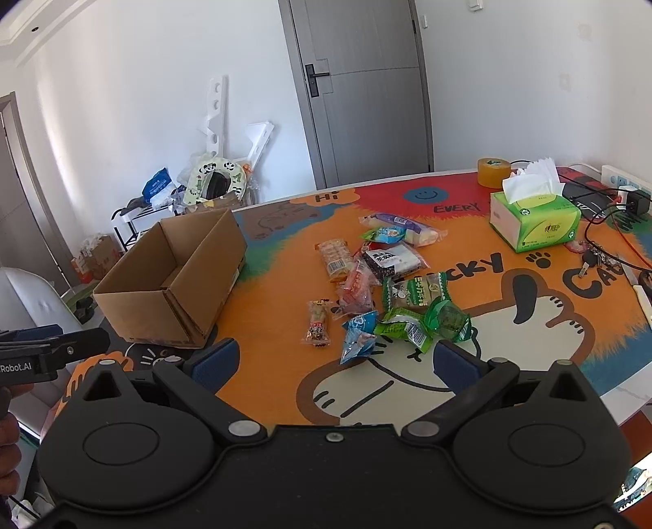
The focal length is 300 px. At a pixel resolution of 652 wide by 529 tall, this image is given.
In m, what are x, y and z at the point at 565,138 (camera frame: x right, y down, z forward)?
(0.736, -0.415, 0.695)

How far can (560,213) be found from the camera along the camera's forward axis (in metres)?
0.36

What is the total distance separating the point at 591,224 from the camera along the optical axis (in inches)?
16.41

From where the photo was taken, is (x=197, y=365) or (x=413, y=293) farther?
(x=413, y=293)

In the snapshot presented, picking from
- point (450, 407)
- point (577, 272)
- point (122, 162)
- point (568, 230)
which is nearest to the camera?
point (450, 407)

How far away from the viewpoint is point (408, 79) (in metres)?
1.73

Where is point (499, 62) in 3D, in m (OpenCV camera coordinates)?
(0.668, -0.835, 0.884)

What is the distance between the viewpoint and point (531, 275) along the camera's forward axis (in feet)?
1.17

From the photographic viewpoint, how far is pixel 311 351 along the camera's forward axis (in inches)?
12.89

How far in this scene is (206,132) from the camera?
5.743ft

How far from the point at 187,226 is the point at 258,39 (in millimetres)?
1759

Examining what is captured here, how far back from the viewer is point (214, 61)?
1.55 metres

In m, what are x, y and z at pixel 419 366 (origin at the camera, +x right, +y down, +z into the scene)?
(0.085, 0.098, 0.286)

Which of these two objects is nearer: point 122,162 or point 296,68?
point 296,68

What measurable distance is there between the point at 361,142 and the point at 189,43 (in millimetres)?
1422

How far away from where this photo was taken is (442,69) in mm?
1423

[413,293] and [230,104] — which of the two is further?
[230,104]

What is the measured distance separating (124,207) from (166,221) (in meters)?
2.06

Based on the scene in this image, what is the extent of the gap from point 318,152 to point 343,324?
1.87m

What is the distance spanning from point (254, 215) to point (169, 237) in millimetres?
226

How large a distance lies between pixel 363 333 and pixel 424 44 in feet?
6.71

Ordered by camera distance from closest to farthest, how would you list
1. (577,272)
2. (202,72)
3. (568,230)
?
(577,272) < (568,230) < (202,72)

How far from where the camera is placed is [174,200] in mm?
1776
